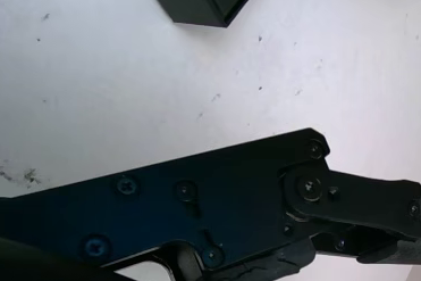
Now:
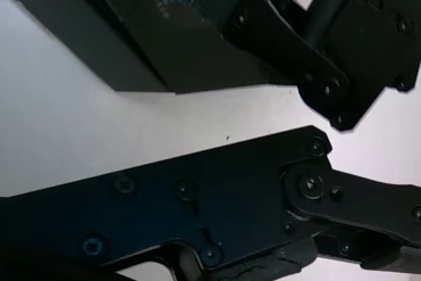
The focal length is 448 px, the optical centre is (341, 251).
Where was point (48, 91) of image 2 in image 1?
[117, 7]
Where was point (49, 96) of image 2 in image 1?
[118, 11]
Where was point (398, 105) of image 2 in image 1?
out of view
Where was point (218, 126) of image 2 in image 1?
[255, 76]
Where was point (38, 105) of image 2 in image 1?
[107, 17]
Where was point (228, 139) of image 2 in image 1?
[262, 91]
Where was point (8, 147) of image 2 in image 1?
[78, 48]
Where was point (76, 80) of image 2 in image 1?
[142, 3]
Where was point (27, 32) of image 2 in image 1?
out of view
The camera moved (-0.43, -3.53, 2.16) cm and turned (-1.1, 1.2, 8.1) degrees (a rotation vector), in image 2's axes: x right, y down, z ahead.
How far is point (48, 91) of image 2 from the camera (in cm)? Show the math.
Same point in image 1: (117, 7)
Lens distortion: small
Corrected for the turn = (117, 7) rotated by (1.1, -1.2, -8.1) degrees = (69, 28)
Parallax in y = 28 − 91 = -63 px
Pixels from centre = 28 − 251 = -223 px
Depth = (focal length × move down − pixels from centre × move ahead) / parallax = (448 × (-3.53) − (-223) × 2.16) / (-63) = (-1581.44 − (-481.68)) / (-63) = -1099.76 / (-63) = 17.5 cm
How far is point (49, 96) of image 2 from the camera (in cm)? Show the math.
Same point in image 1: (118, 11)
Lens distortion: small
Corrected for the turn = (118, 11) rotated by (1.1, -1.2, -8.1) degrees = (71, 32)
Parallax in y = 32 − 96 = -64 px
Pixels from centre = 32 − 251 = -219 px
Depth = (focal length × move down − pixels from centre × move ahead) / parallax = (448 × (-3.53) − (-219) × 2.16) / (-64) = (-1581.44 − (-473.04)) / (-64) = -1108.4 / (-64) = 17.3 cm
